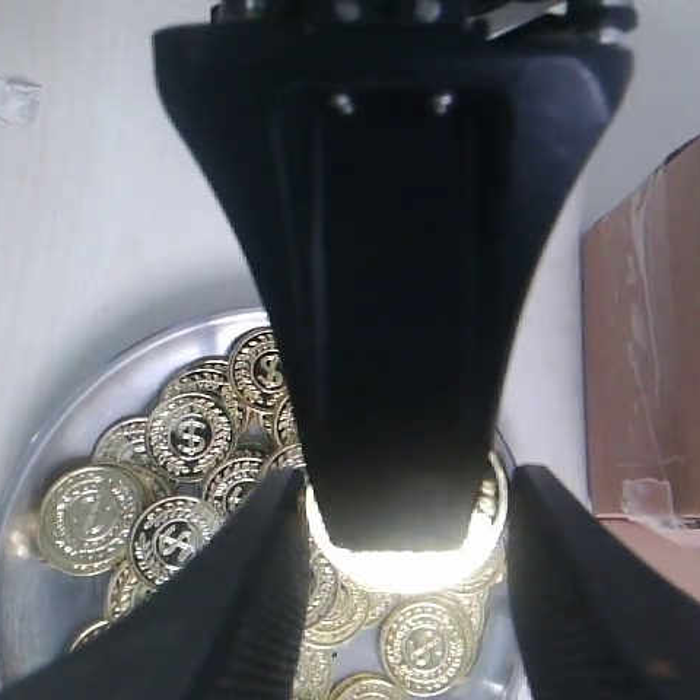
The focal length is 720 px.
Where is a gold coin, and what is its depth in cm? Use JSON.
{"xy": [425, 640], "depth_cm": 28.3}
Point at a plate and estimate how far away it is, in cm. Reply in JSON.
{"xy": [32, 608], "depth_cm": 25.7}
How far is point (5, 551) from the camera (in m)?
0.254
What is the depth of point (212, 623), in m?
0.073
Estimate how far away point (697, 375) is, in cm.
24.7
